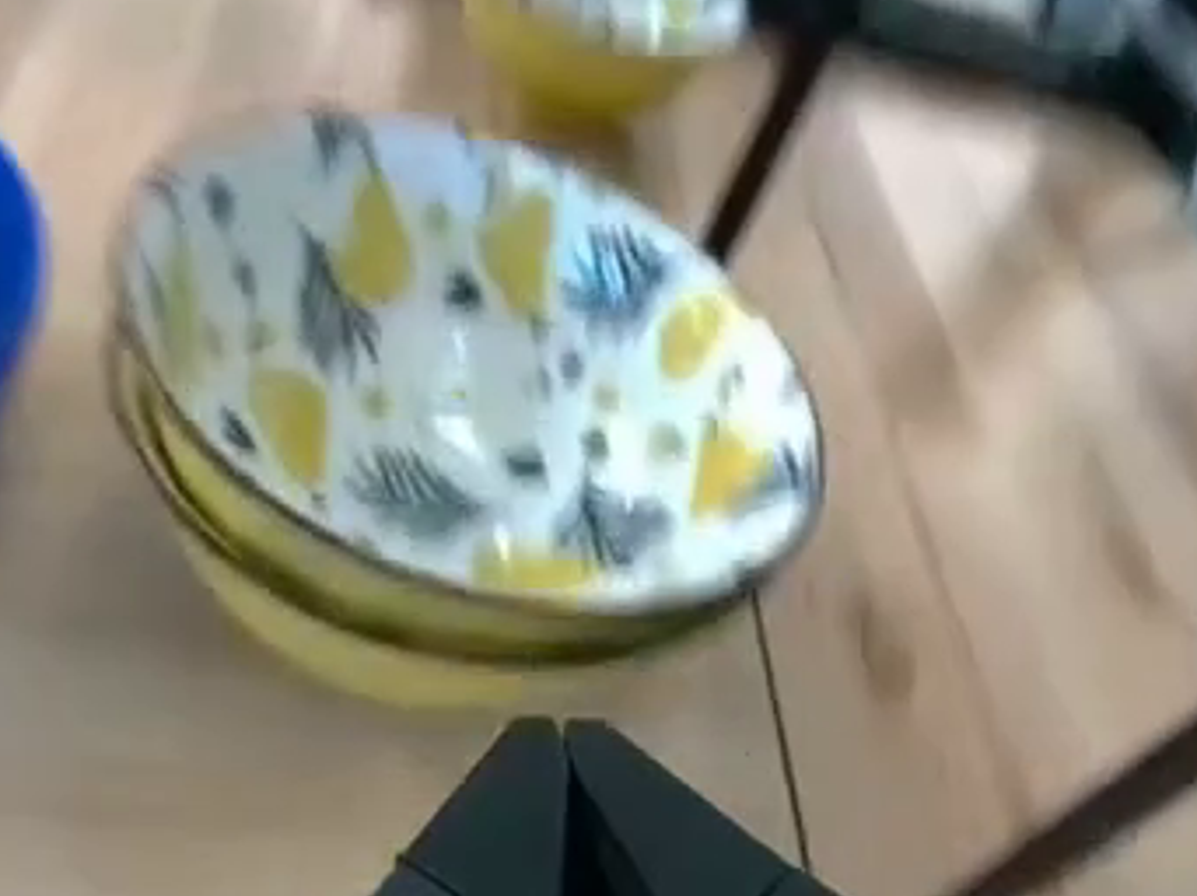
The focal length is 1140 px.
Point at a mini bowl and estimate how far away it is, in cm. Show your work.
Pixel: (554, 33)
Endpoints: (470, 35), (740, 35)
Span in the image = 740 − 470 = 270 px
Actual span ≈ 10.7 cm
Depth = focal length × actual span / span in the image = 1140 × 10.7 / 270 = 45.2 cm
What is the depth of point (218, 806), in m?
0.216
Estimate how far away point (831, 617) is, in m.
0.325
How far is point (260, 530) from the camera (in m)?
0.160
